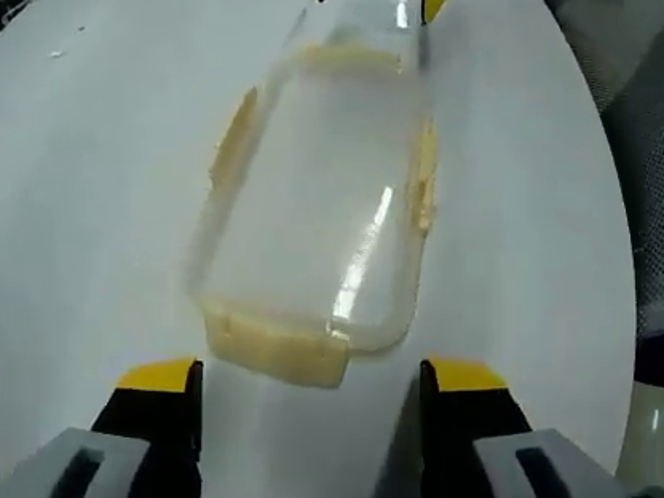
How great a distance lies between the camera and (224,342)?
0.480 ft

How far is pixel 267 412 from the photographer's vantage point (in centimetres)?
13.5

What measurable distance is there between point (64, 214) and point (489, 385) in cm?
25.3

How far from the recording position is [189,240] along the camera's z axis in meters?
0.166

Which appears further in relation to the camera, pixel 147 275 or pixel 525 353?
pixel 147 275

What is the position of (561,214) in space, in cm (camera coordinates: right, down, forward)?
(13.2, -1.5, 16.2)

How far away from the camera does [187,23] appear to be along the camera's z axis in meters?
0.251

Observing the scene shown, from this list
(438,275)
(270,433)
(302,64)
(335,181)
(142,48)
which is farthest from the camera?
(142,48)

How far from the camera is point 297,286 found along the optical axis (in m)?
0.155

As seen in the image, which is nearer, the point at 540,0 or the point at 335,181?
the point at 335,181

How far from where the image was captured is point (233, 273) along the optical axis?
15.9 cm

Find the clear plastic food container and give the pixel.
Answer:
[313, 193]

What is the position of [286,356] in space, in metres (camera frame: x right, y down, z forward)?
(-0.020, 0.048, 0.143)

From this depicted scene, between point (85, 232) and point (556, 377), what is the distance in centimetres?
27.5

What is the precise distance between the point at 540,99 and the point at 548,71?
4.7 cm

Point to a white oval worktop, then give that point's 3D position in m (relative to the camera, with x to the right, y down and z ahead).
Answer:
(66, 136), at (-0.222, -0.085, 0.206)

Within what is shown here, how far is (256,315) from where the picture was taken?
0.151m

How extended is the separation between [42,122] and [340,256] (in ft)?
1.027

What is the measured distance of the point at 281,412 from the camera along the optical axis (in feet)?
0.442
